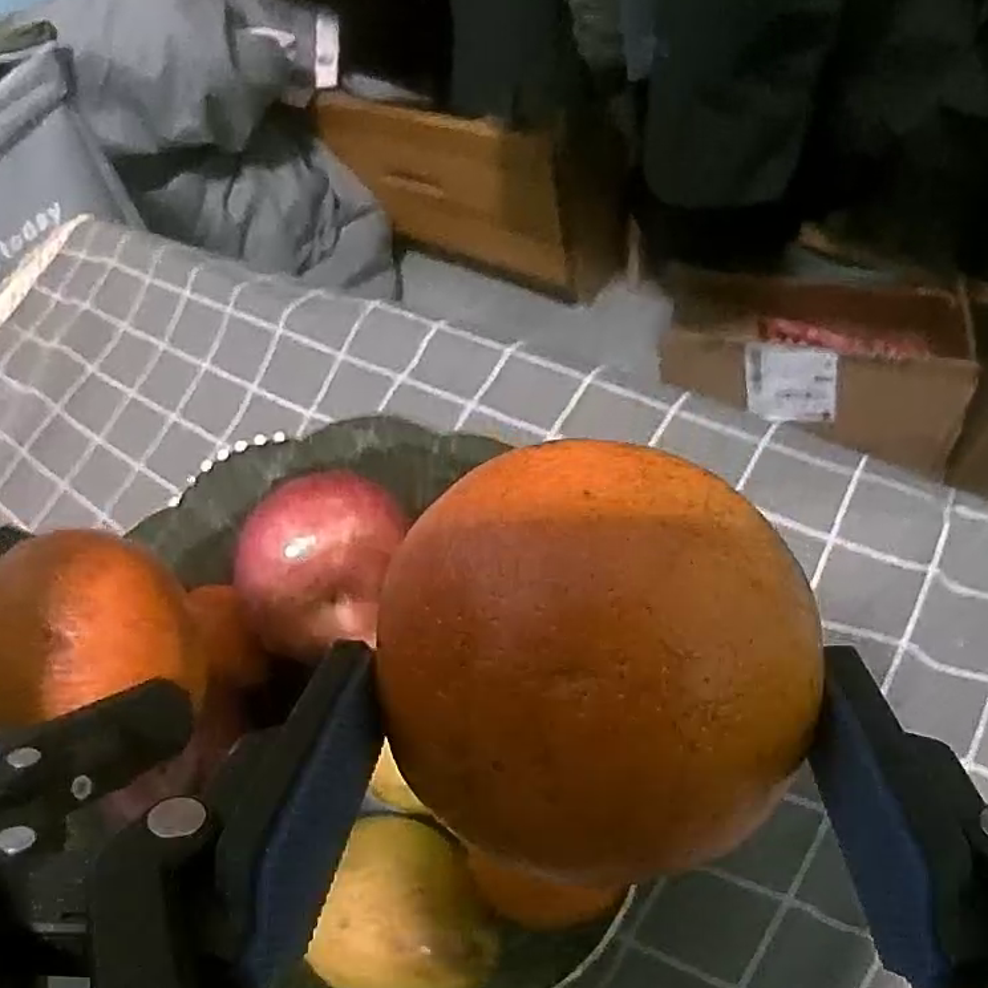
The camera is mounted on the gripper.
Question: Tap the red apple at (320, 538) on its right side, camera view. Does the red apple end up closer or farther, relative to the large round orange at (600, 664)?
Options: farther | closer
Answer: farther

Question: Someone named the side of the red apple that the large round orange at (600, 664) is on and got it right. Which side did they name, left or right?
Options: right | left
Answer: right

Question: Leaving out the nearer of the large round orange at (600, 664) and the red apple to the camera, is the red apple the one left?
Options: yes | no
Answer: yes

